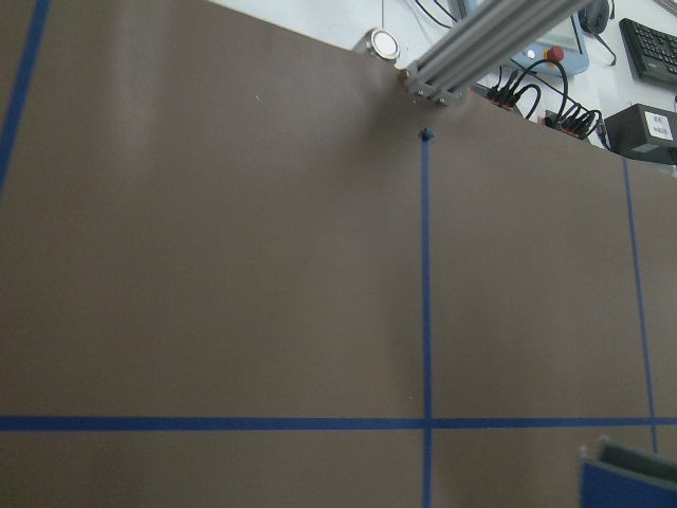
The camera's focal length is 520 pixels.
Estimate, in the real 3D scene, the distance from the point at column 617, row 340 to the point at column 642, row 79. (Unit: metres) 0.633 metres
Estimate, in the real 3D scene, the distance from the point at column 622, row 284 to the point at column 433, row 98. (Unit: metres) 0.394 metres
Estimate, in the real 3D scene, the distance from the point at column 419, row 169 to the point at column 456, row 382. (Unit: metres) 0.234 metres
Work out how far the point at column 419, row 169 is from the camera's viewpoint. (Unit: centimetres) 57.1 centimetres
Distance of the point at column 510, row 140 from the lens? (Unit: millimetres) 664 millimetres
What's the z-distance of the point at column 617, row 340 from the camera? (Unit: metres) 0.716 metres
